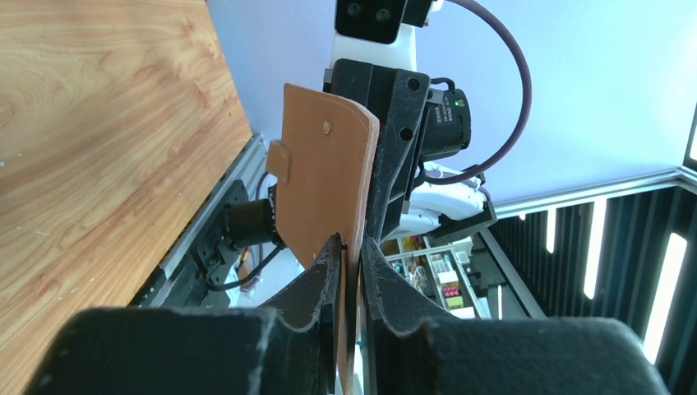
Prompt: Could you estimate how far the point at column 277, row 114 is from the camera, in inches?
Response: ~29.1 inches

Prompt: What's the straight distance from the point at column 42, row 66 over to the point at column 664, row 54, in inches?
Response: ~37.7 inches

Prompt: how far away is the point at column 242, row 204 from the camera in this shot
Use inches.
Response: ~19.4 inches

